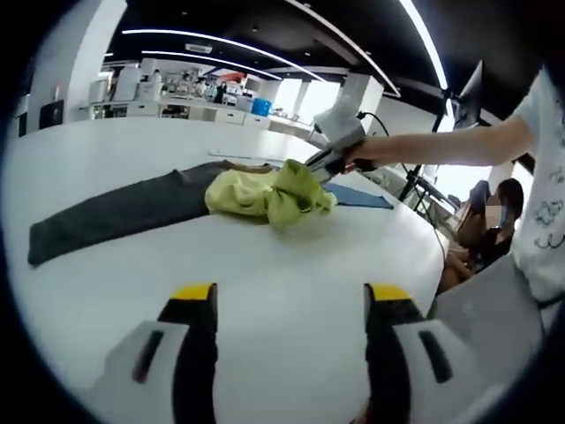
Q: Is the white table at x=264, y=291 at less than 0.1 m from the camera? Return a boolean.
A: False
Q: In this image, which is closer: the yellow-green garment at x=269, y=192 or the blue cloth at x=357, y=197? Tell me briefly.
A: Closer: the yellow-green garment
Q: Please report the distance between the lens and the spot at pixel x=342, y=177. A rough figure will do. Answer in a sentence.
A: It's roughly 0.69 m from the lens.
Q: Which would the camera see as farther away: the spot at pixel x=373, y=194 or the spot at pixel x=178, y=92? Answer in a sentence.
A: The spot at pixel x=178, y=92 lies farther out.
